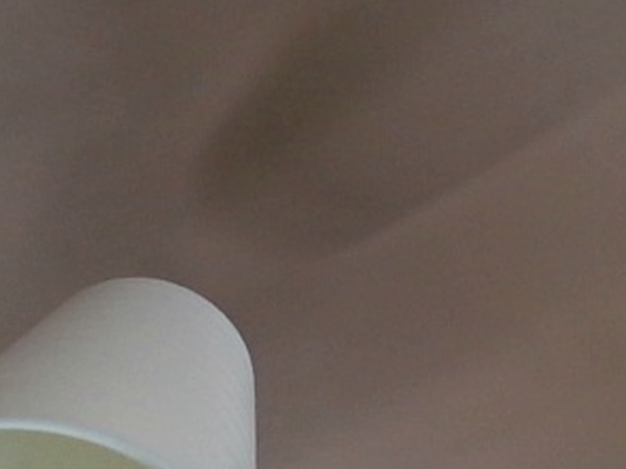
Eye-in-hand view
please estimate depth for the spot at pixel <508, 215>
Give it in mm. 265 millimetres
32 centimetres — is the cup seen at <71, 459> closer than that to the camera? yes
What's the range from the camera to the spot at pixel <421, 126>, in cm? 24.7 centimetres
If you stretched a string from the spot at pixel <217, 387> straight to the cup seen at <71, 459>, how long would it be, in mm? 56 millimetres
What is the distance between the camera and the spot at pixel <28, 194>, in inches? 10.1 inches
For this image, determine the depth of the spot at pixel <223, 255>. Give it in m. 0.271 metres
